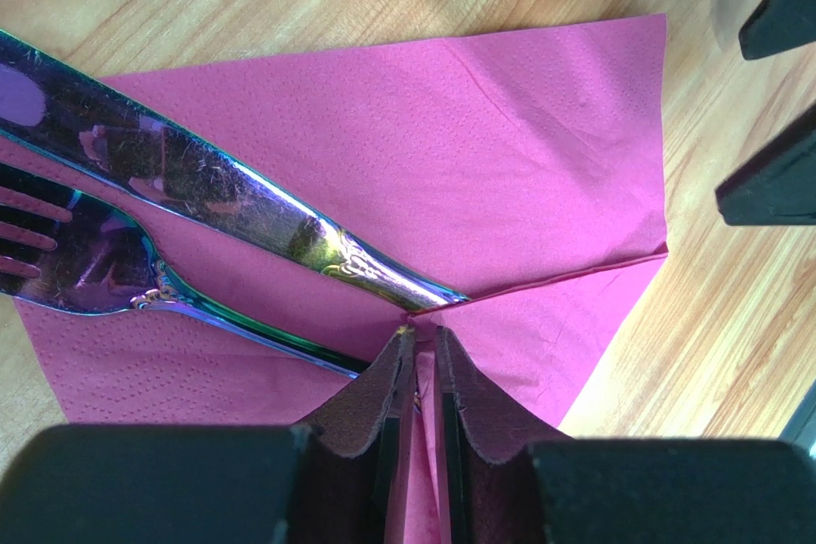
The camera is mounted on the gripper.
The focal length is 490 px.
Q1. How far are the fingers' ends from the slim shiny utensil at pixel [8, 85], in centimeters? Number only.
A1. 11.3

Q2. How far would the fingers have to move in a straight line to touch the napkin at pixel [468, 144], in centimeters? Number only.
A2. 6.0

Q3. gripper to the fork at pixel [99, 273]: go left or go right?
A3. left

